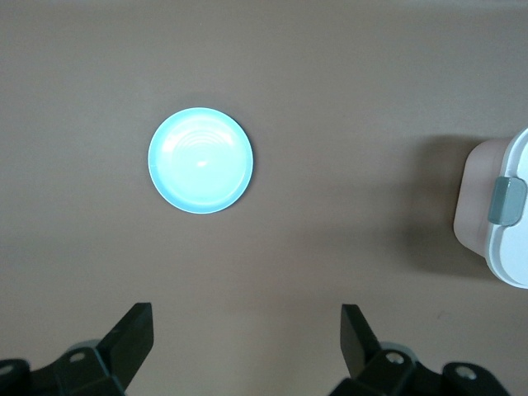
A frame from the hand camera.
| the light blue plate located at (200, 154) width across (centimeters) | 18.8 |
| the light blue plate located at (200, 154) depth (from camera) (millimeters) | 575 |
